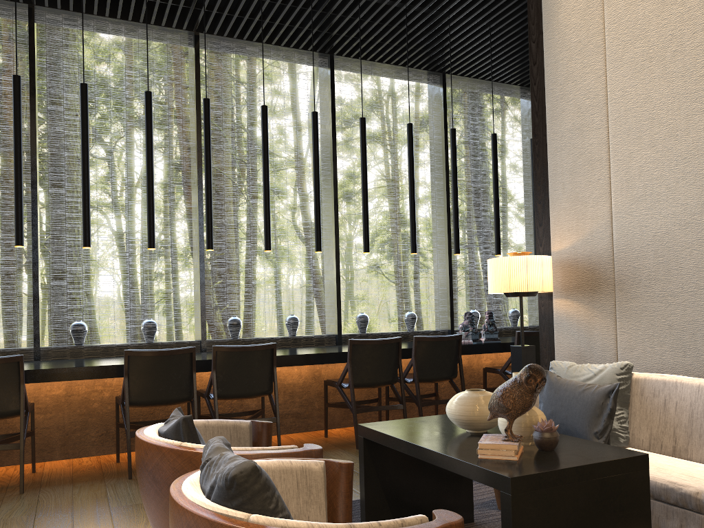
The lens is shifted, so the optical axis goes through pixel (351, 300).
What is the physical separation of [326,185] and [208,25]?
2.03 meters

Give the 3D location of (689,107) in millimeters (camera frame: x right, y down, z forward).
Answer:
(1625, -925, 2927)

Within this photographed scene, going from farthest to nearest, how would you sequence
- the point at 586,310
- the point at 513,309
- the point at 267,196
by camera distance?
the point at 513,309 → the point at 267,196 → the point at 586,310

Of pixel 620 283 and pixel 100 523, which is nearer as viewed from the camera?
pixel 100 523

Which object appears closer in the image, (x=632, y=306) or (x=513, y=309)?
(x=632, y=306)

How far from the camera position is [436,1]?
19.2ft

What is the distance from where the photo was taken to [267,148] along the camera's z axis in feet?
17.2

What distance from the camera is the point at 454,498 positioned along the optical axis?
286 centimetres

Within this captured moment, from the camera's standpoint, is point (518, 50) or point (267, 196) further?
point (518, 50)

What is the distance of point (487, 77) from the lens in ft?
25.1

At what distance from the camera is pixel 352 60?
6981mm

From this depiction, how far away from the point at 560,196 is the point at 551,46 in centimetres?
94

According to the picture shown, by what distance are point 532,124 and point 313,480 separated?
2913 millimetres

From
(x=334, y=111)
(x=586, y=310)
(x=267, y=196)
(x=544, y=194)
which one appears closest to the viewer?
(x=586, y=310)

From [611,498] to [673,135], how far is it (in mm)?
1954

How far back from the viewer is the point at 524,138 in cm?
833

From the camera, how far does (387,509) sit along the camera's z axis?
8.90ft

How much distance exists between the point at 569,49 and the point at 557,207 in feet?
3.07

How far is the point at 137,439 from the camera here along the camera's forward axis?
2171mm

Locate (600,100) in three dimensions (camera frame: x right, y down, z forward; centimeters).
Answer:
(140, -112, 342)

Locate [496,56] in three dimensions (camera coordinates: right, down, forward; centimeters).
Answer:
(165, -280, 699)

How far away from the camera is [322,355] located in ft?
16.5

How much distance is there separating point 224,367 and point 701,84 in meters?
3.26
